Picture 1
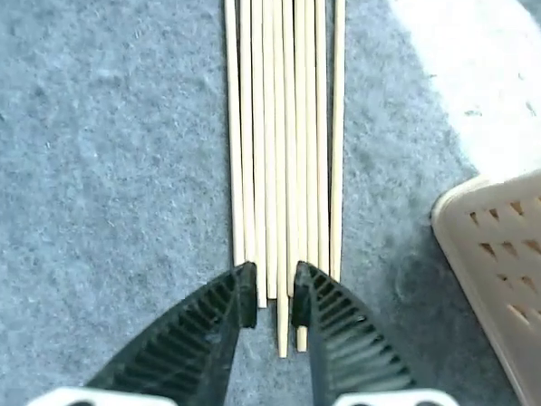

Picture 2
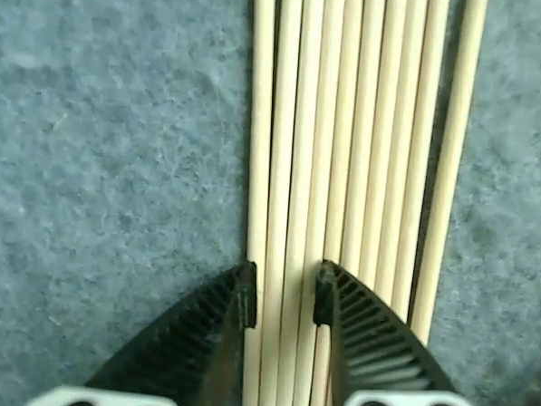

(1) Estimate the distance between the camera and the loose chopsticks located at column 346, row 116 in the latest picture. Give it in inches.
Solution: 4.7
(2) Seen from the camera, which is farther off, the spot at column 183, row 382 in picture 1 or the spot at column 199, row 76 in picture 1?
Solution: spot at column 199, row 76 in picture 1
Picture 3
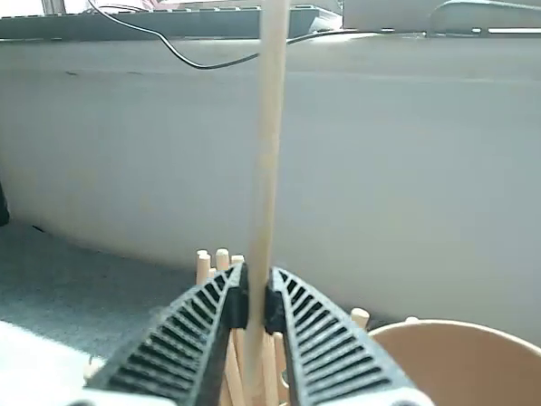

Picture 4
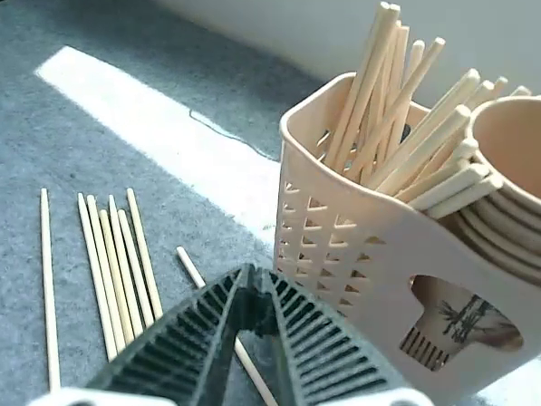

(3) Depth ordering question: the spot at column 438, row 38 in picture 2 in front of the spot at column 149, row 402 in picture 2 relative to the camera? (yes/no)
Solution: No.
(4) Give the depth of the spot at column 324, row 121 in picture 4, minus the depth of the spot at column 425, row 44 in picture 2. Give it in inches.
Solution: 3.8
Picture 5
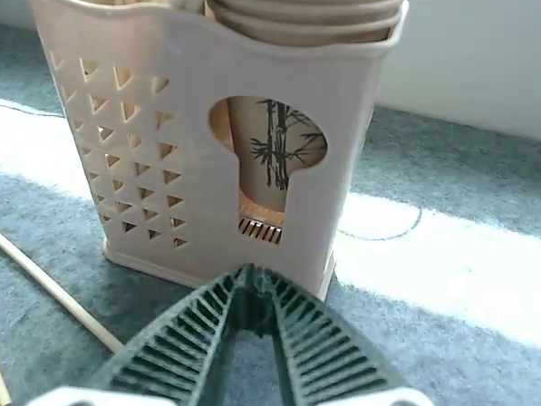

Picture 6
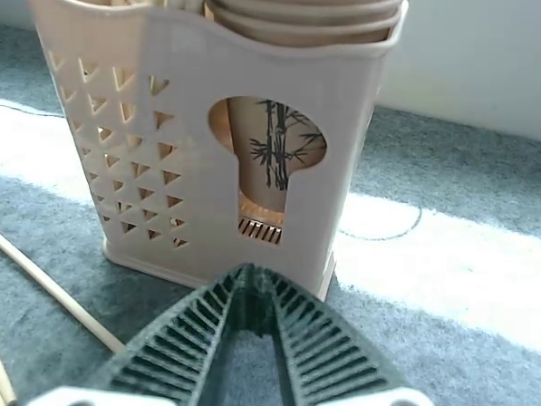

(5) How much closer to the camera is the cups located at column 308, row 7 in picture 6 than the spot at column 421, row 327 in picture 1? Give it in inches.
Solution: 3.4
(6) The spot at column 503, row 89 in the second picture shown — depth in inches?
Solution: 4.8
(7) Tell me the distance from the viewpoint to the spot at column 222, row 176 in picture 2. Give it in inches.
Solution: 4.8
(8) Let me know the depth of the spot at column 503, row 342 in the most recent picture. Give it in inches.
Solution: 9.0
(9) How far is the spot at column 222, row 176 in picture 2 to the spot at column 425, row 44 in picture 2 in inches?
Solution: 2.8
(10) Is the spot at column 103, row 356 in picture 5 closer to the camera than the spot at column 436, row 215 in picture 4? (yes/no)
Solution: No.
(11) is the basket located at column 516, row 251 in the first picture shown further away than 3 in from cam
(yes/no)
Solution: Yes.
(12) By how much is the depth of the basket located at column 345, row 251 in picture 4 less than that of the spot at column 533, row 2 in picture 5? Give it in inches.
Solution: 5.7
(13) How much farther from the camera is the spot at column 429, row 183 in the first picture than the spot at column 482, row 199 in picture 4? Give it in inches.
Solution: 3.5
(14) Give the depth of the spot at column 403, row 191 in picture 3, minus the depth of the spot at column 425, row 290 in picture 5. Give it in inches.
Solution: 4.0
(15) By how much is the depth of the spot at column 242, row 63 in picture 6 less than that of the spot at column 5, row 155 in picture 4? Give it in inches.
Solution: 9.1
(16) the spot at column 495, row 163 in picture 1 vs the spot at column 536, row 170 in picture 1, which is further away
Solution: spot at column 495, row 163 in picture 1
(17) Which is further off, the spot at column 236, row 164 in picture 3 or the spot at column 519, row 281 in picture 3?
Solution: spot at column 236, row 164 in picture 3
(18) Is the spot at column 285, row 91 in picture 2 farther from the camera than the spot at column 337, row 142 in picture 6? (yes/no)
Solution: No.
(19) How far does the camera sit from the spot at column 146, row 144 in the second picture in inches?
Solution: 4.8
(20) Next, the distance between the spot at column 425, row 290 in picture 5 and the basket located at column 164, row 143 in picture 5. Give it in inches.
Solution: 7.1
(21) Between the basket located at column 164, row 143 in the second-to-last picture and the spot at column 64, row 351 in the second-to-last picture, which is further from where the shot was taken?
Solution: spot at column 64, row 351 in the second-to-last picture
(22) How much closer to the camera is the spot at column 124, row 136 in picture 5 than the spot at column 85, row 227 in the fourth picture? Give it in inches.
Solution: 5.3
